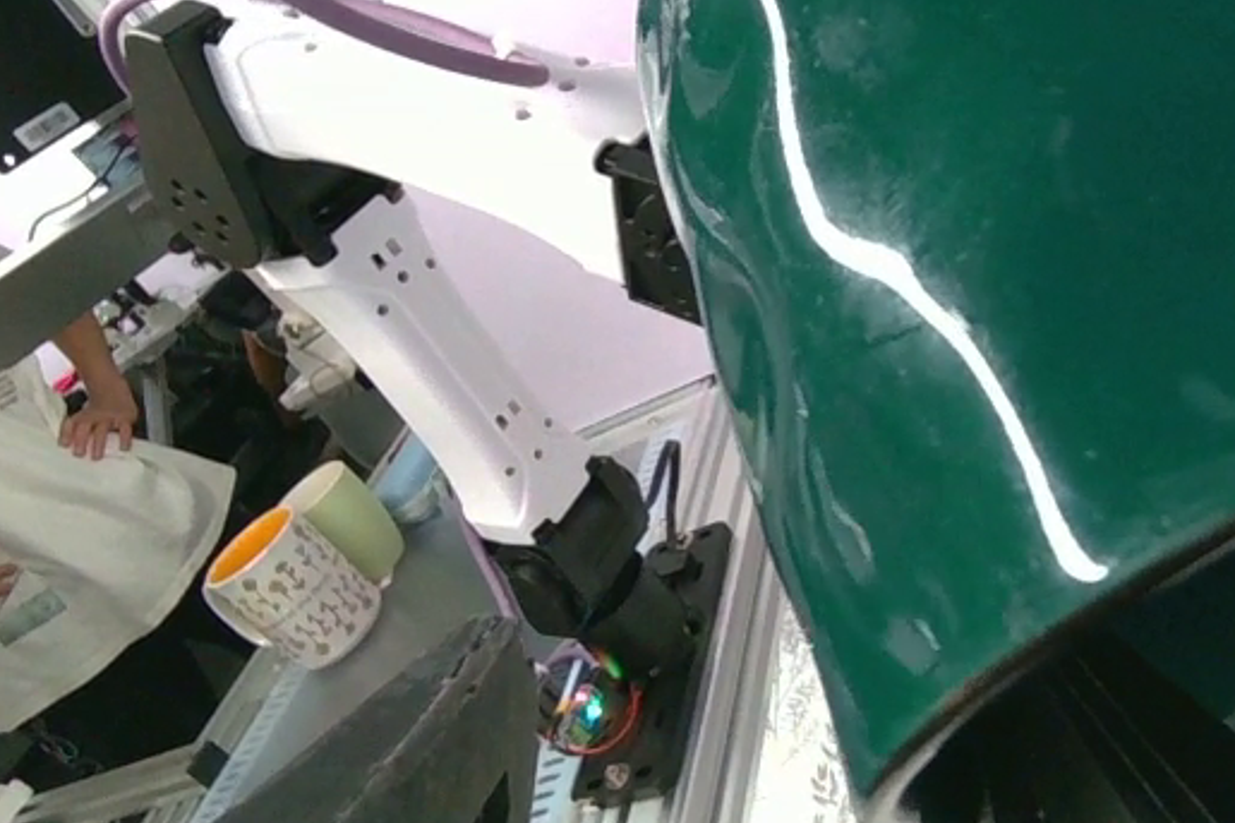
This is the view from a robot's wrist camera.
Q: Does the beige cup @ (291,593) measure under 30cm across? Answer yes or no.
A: Yes
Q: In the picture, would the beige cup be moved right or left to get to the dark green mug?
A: Right
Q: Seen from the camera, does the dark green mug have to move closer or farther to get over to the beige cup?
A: Farther
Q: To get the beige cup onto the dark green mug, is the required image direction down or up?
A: Up
